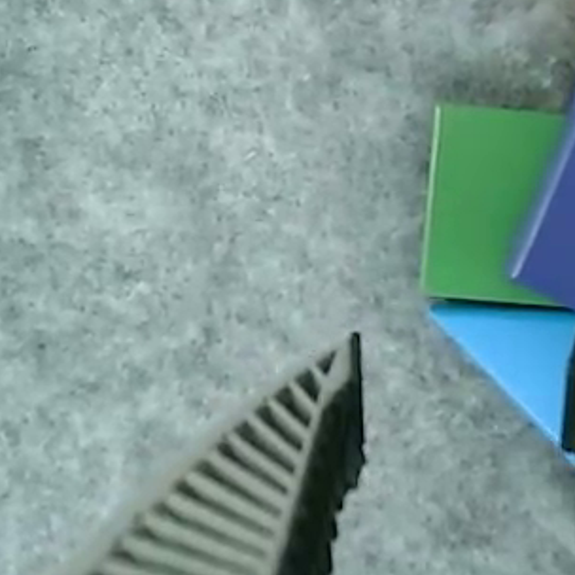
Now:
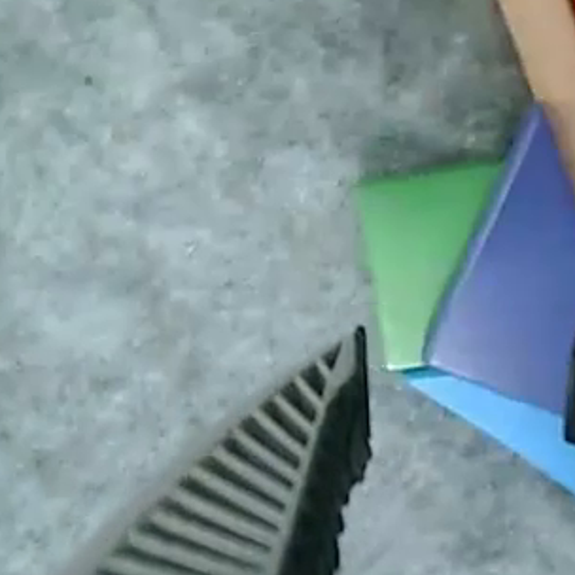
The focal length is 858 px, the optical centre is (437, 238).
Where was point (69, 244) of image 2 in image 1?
[136, 125]
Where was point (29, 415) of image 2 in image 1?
[44, 293]
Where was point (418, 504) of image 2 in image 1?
[414, 468]
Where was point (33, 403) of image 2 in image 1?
[51, 282]
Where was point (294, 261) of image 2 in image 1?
[347, 184]
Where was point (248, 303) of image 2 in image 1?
[292, 217]
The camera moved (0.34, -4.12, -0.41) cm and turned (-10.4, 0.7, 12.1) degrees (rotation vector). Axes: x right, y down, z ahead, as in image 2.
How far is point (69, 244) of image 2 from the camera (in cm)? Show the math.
Same point in image 1: (136, 125)
Lens distortion: small
Corrected for the turn = (136, 125) rotated by (10.4, -0.7, -12.1) degrees = (79, 32)
Disparity in y = 32 - 244 = -212 px
Pixels from centre = 32 - 238 = -206 px
Depth = (focal length × move down - pixels from centre × move ahead) / disparity = (858 × (-4.12) - (-206) × (-0.41)) / (-212) = (-3534.96 - 84.46) / (-212) = -3619.42 / (-212) = 17.1 cm
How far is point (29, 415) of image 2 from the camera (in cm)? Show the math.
Same point in image 1: (44, 293)
Lens distortion: small
Corrected for the turn = (44, 293) rotated by (10.4, -0.7, -12.1) degrees = (37, 221)
Disparity in y = 221 - 415 = -194 px
Pixels from centre = 221 - 238 = -17 px
Depth = (focal length × move down - pixels from centre × move ahead) / disparity = (858 × (-4.12) - (-17) × (-0.41)) / (-194) = (-3534.96 - 6.97) / (-194) = -3541.93 / (-194) = 18.3 cm
